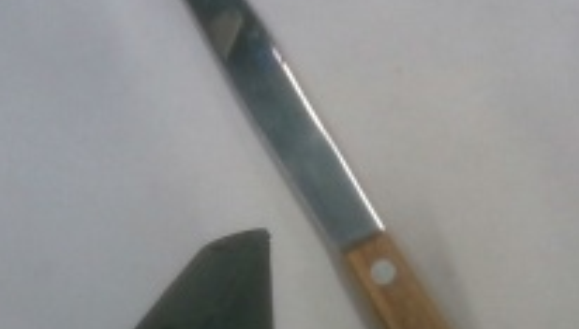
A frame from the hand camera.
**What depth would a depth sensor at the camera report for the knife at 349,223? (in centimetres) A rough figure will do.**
About 15 centimetres.

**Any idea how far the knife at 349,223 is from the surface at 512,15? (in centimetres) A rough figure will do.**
About 8 centimetres.

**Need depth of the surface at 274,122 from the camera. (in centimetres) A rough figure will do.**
About 17 centimetres.

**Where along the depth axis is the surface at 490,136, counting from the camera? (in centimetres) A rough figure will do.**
About 16 centimetres.

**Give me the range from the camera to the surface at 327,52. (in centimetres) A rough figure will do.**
About 17 centimetres.

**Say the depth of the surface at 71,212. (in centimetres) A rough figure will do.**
About 16 centimetres.

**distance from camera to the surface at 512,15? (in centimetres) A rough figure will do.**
About 17 centimetres.

